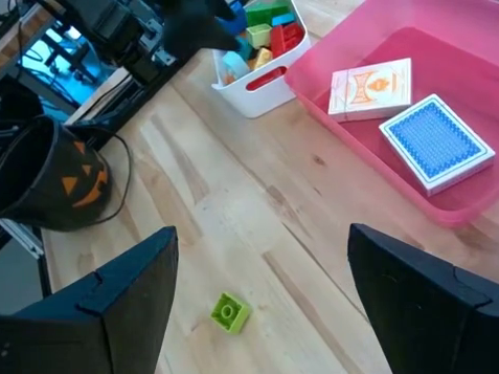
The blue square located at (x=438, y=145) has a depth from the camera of 33 centimeters.
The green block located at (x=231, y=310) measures 4 centimeters across.
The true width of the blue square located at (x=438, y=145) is 6 centimeters.
